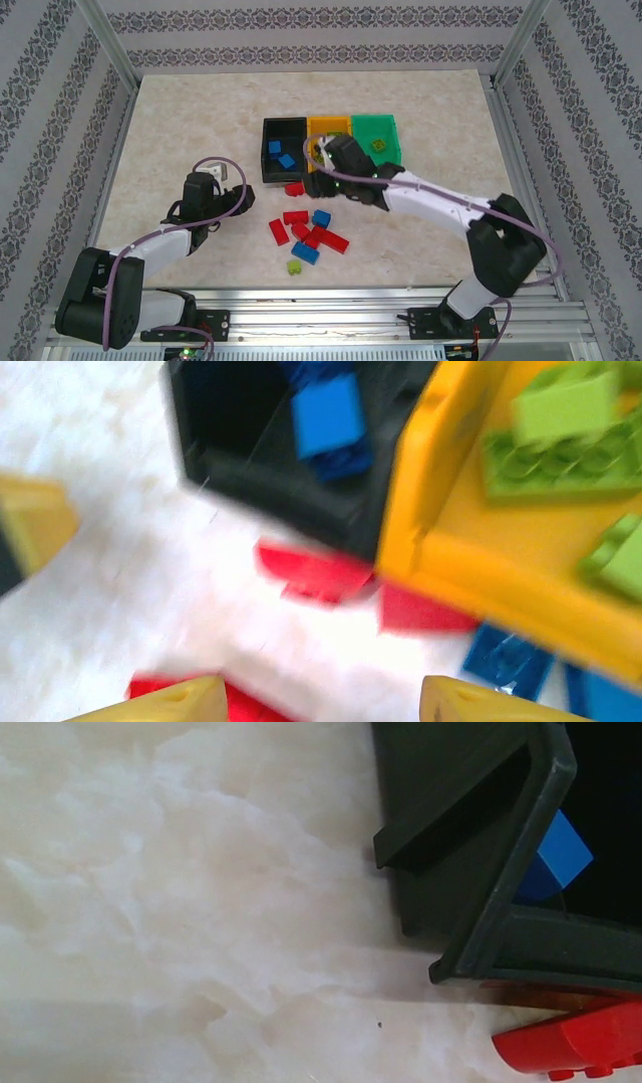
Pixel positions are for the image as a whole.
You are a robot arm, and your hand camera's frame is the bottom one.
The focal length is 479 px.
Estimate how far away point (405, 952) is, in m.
0.184
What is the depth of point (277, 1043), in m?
0.150
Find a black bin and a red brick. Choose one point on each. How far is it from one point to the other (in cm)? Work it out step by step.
Black bin: at (477, 841), depth ≈ 14.2 cm
Red brick: at (598, 1035), depth ≈ 17.4 cm
Gap across the image ≈ 8.5 cm
Depth gap = 17.4 - 14.2 = 3.2 cm
Total distance = sqrt(gap across the image^2 + depth gap^2) = sqrt(8.5^2 + 3.2^2) = 9.1 cm
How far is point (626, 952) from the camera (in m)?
0.170
